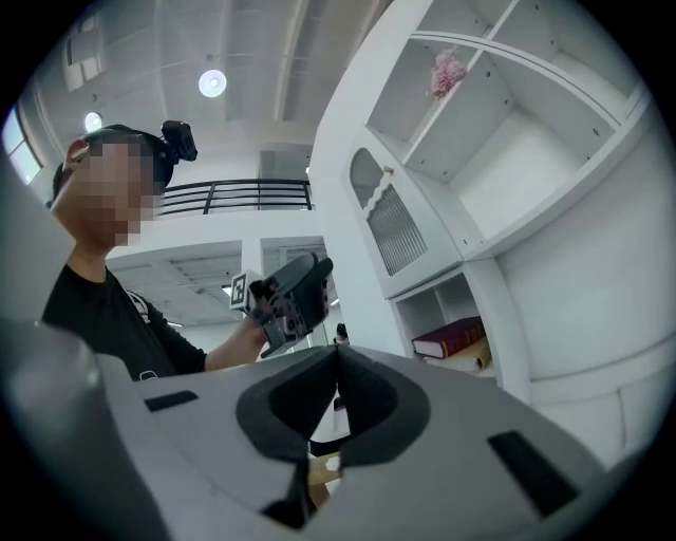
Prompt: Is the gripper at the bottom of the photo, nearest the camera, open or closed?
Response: The tips of the gripper appear to be closed or very nearly closed.

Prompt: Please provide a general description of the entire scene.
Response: A person in a black shirt, whose face is pixelated, stands in a bright indoor space with a device worn on the head and another gripper-like device at the hand. To the right is a white shelving unit with a small glazed door, pink flowers and some books. A railing and round ceiling lights are visible in the background.

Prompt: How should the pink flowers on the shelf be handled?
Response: They should be grasped gently, with light pressure, to avoid crushing the blossoms.

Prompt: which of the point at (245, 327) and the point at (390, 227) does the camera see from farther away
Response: the point at (390, 227)

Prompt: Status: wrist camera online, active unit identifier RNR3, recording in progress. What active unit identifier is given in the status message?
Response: The active unit identifier is RNR3.

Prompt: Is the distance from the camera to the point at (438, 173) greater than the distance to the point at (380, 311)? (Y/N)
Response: N

